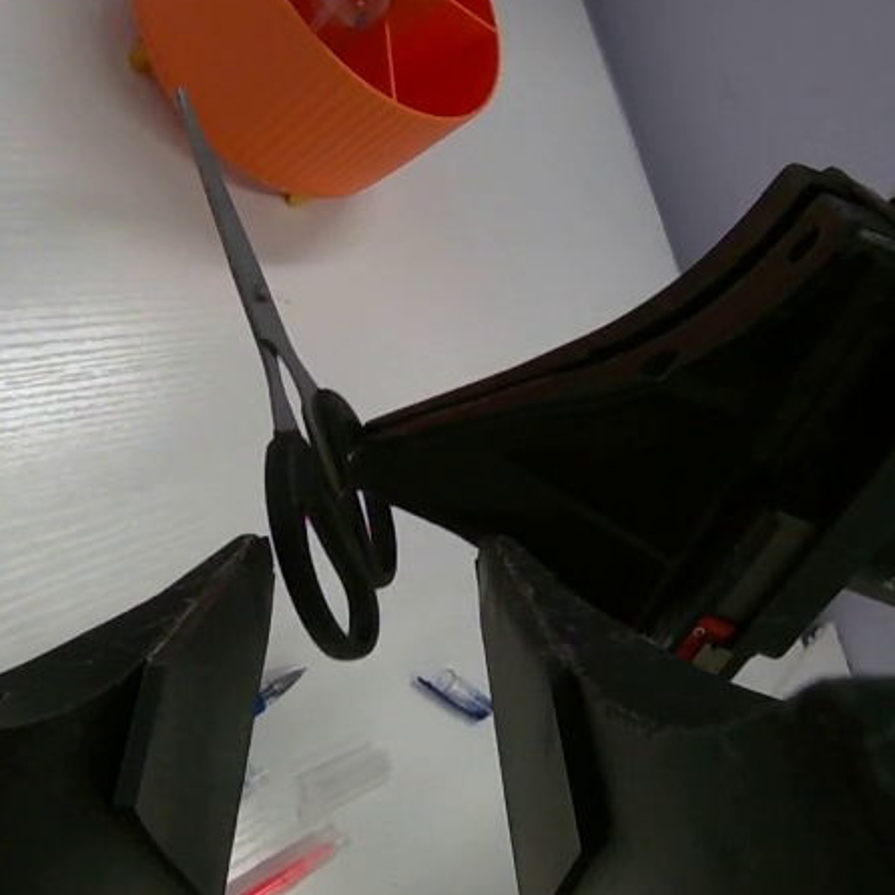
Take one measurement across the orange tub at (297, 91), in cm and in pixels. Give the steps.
Physical size ≈ 14.5 cm
Edges: (163, 87), (496, 87)
Apparent size = 496 - 163 = 333 px
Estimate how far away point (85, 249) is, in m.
0.299
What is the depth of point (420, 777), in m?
0.348
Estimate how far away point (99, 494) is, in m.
0.279
